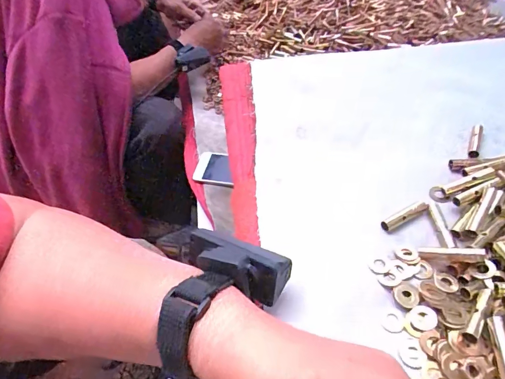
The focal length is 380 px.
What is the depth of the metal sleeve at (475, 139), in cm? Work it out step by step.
Edge pixels: (478, 124), (472, 158)
True span ≈ 3.3 cm
Span in pixels = sqrt((478 - 472)^2 + (158 - 124)^2) = 35 px
Depth = focal length * true span / span in pixels = 380 * 3.3 / 35 = 35.8 cm
